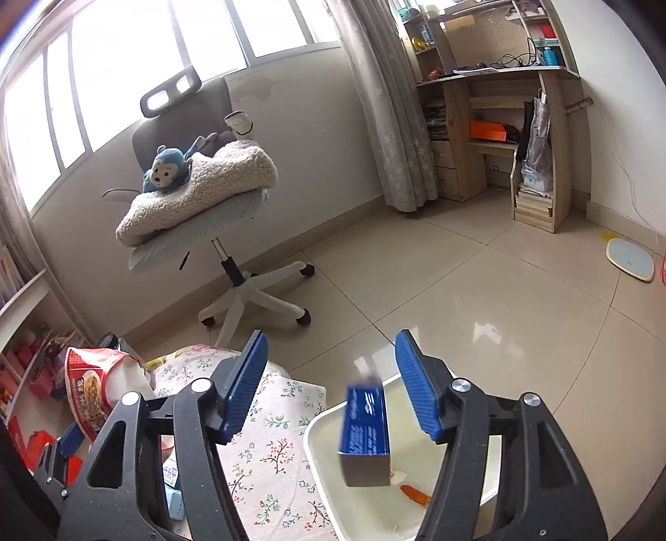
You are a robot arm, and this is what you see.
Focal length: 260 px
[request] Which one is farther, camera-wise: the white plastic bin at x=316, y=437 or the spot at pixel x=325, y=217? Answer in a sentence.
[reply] The spot at pixel x=325, y=217 sits farther back.
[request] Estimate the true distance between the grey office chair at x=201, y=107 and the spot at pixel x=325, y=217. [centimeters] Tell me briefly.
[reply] About 89.1 cm, straight-line.
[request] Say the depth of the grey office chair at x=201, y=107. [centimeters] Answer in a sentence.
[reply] The grey office chair at x=201, y=107 sits about 83.1 cm away.
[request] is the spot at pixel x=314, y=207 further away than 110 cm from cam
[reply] yes
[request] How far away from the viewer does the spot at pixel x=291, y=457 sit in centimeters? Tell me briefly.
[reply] Close to 27.3 cm.
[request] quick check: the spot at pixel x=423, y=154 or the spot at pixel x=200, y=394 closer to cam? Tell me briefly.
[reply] Looks like the spot at pixel x=200, y=394.
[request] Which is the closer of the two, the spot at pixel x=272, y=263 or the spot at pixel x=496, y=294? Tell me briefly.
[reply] The spot at pixel x=496, y=294, I think.
